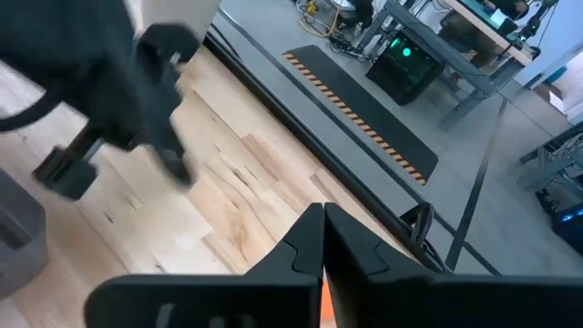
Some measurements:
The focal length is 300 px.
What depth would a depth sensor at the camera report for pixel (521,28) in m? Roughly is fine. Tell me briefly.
Along the camera's viewing axis, pixel (521,28) is 2.4 meters out.
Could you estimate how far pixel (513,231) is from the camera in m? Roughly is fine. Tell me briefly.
Pixel (513,231) is at a depth of 2.3 meters.
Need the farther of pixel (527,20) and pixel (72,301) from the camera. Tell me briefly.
From the camera's viewpoint, the farther of pixel (527,20) and pixel (72,301) is pixel (527,20).
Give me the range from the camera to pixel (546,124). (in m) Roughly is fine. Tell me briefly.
In this image, the depth of pixel (546,124) is roughly 4.1 meters.
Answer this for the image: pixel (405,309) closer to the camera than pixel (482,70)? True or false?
True
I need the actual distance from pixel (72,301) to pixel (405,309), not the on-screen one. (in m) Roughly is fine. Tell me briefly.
The vector from pixel (72,301) to pixel (405,309) has a length of 0.3 meters.
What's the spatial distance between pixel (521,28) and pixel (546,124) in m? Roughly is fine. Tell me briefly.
In the real scene, pixel (521,28) and pixel (546,124) are separated by 2.5 meters, point to point.
